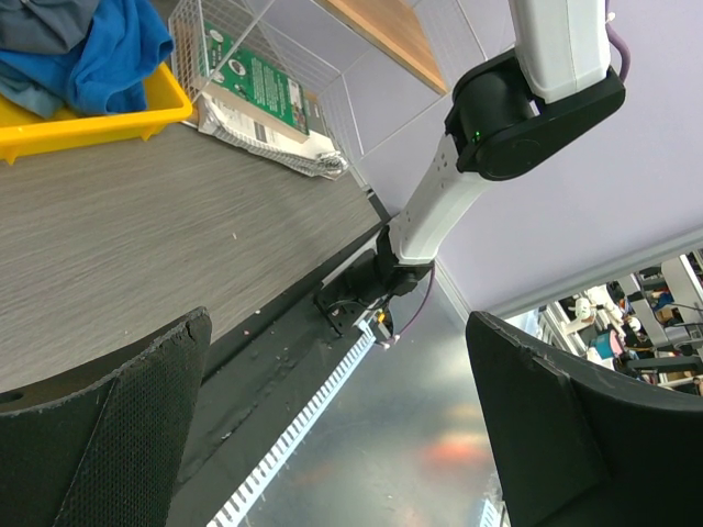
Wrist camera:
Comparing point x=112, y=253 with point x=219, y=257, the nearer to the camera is point x=112, y=253.
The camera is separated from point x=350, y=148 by 76.5cm.
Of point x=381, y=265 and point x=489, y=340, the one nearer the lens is point x=489, y=340.
